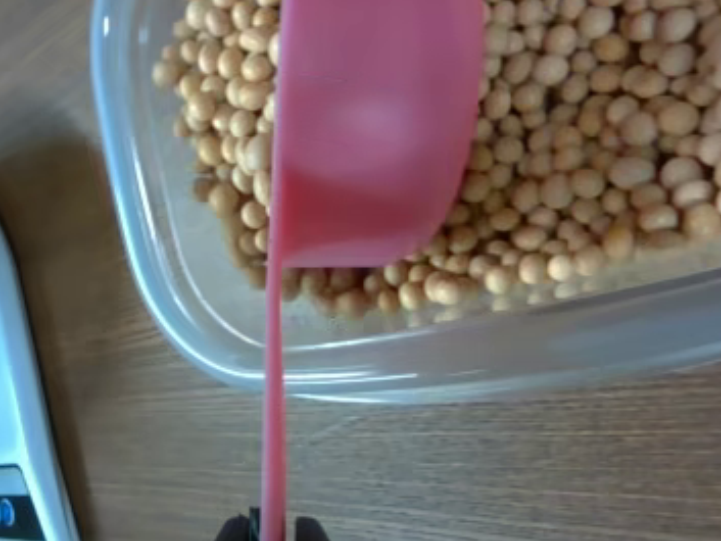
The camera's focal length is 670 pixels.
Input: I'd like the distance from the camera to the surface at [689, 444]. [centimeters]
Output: Around 16.2 centimeters.
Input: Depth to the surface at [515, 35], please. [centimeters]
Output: Looks like 14.4 centimeters.
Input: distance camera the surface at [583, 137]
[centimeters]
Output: Maybe 14.1 centimeters.
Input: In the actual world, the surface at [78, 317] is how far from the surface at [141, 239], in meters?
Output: Best guess: 0.154 meters.
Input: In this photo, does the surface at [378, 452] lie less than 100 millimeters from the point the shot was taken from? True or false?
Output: false
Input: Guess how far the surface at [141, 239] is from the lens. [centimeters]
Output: It's roughly 15.0 centimeters from the lens.
